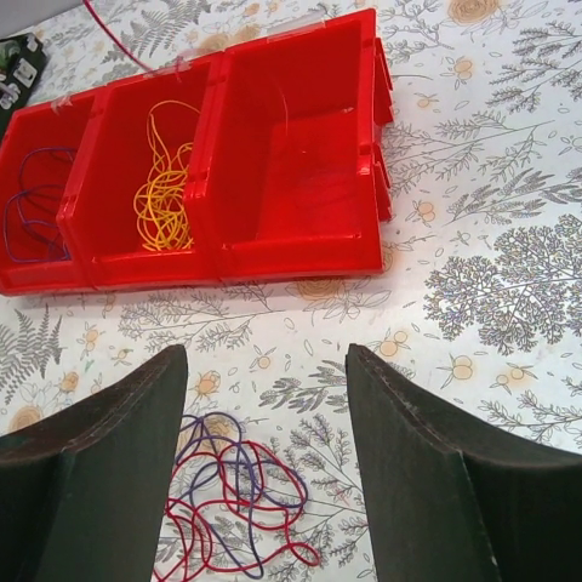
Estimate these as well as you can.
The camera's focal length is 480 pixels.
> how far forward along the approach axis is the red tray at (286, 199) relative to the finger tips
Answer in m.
approximately 0.230 m
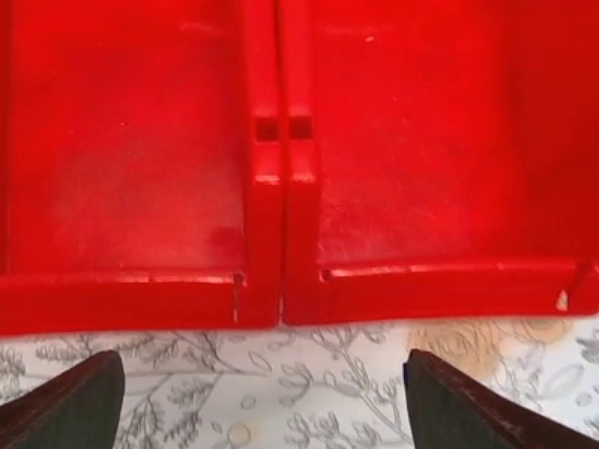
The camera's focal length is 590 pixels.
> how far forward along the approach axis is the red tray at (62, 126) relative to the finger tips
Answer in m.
approximately 0.132 m
